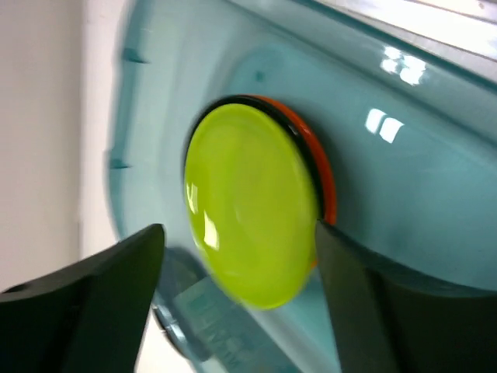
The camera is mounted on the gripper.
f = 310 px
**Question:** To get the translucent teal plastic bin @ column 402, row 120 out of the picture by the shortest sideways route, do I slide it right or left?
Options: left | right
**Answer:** right

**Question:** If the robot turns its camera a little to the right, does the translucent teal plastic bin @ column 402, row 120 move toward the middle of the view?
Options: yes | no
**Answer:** yes

